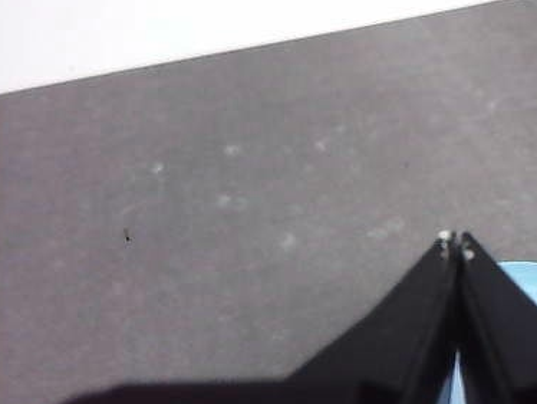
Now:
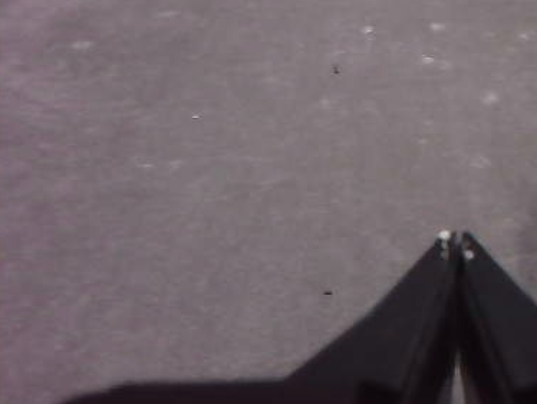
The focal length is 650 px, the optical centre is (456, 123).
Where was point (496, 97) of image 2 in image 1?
[294, 238]
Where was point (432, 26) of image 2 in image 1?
[227, 150]
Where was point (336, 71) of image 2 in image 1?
[128, 237]
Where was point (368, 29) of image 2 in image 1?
[159, 167]
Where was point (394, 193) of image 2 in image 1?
hidden
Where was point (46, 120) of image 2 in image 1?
out of view
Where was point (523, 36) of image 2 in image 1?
[319, 146]
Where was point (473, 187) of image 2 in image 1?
[273, 369]
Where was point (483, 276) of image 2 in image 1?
on the gripper
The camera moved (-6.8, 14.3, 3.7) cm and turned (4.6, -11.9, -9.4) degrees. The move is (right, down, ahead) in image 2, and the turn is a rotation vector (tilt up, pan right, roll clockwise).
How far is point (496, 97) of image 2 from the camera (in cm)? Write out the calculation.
In image 1: (294, 238)
Lens distortion: small
Without the rotation = (294, 238) rotated by (-4.6, 11.9, 9.4) degrees = (410, 271)
Disparity in y = 271 - 97 = 174 px
Pixels from centre = 271 - 123 = 148 px
Depth = (focal length · move down - pixels from centre · move ahead) / disparity = (650 · 14.3 - 148 · 3.7) / 174 = (9295 - 547.6) / 174 = 8747.4 / 174 = 50.3 cm
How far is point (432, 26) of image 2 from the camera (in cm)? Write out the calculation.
In image 1: (227, 150)
Lens distortion: small
Without the rotation = (227, 150) rotated by (-4.6, 11.9, 9.4) degrees = (364, 174)
Disparity in y = 174 - 26 = 148 px
Pixels from centre = 174 - 123 = 51 px
Depth = (focal length · move down - pixels from centre · move ahead) / disparity = (650 · 14.3 - 51 · 3.7) / 148 = (9295 - 188.7) / 148 = 9106.3 / 148 = 61.5 cm
